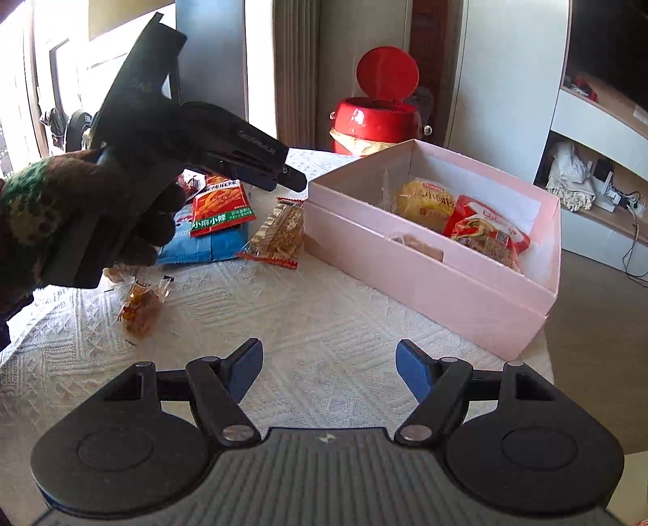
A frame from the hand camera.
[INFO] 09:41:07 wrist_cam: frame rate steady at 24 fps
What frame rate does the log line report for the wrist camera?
The log reports a frame rate of 24 fps.
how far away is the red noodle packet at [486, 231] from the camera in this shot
In this image, the depth of the red noodle packet at [486, 231] is roughly 9.7 inches.
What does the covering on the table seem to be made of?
It seems to be made of woven fabric.
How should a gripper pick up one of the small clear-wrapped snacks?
Gently, without crushing it
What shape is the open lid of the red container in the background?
Round, like a disc
